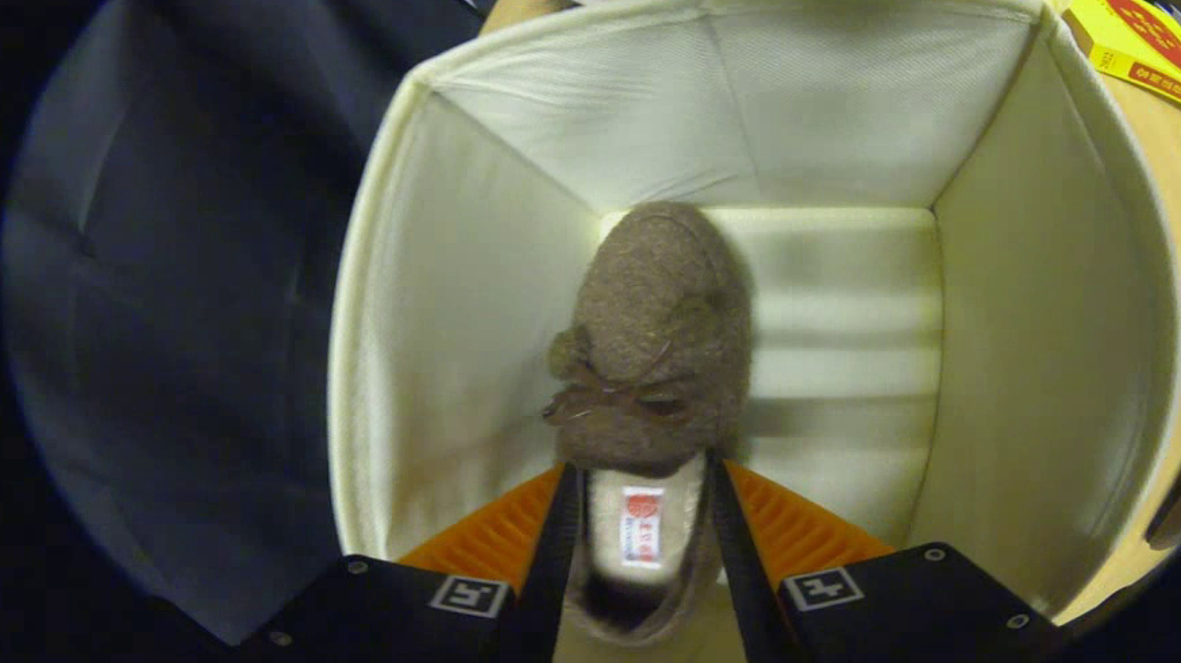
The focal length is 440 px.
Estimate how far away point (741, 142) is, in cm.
15.1
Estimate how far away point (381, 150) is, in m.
0.115
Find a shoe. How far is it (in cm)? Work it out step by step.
Location: (650, 351)
Endpoints: (545, 417), (735, 429)
Apparent size = sqrt((735 - 545)^2 + (429 - 417)^2) = 190 px
Physical size: about 7.0 cm
Depth = focal length * physical size / apparent size = 440 * 7.0 / 190 = 16.2 cm
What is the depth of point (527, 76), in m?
0.119
